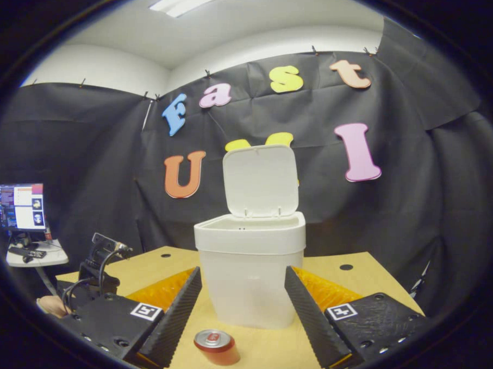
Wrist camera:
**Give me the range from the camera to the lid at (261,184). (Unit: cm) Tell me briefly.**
The depth of the lid at (261,184) is 44.2 centimeters.

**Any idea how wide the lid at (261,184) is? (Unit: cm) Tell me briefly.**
For the lid at (261,184), the width is 18.9 centimeters.

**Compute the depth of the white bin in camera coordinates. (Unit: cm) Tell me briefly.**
Along the camera's viewing axis, the white bin is 25.4 centimeters out.

